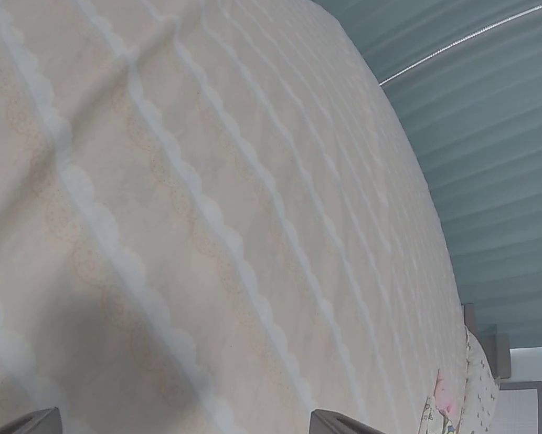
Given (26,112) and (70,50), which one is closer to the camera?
(26,112)

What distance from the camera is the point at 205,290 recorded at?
16.7 centimetres

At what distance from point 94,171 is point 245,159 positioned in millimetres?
133

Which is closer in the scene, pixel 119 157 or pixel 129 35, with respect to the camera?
pixel 119 157

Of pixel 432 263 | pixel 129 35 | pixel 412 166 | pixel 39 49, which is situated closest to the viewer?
pixel 39 49

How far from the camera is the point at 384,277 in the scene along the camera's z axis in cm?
41.6

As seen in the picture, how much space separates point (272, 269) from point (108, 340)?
0.461 feet

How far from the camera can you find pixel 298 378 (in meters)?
0.210

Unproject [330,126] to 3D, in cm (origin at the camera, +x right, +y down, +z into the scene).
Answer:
(9.3, -13.5, 42.9)

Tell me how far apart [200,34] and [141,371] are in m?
0.321

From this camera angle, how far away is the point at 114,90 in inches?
6.51

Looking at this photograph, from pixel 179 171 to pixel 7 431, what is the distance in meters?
0.175

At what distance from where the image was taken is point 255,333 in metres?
0.187

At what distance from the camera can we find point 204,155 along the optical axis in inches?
8.20

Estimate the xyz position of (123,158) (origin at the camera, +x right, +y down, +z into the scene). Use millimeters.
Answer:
(-88, -40, 155)

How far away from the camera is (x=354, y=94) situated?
64.7 cm

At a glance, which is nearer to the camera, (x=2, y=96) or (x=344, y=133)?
(x=2, y=96)

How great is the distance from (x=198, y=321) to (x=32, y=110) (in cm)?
16.5

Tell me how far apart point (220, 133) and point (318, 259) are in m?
0.151

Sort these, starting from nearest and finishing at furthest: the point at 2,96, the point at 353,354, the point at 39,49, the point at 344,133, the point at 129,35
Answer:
the point at 2,96
the point at 39,49
the point at 129,35
the point at 353,354
the point at 344,133

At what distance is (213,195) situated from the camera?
20.1 cm

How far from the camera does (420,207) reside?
0.837 meters

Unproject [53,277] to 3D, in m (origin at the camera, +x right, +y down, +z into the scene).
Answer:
(-0.102, 0.025, 0.101)
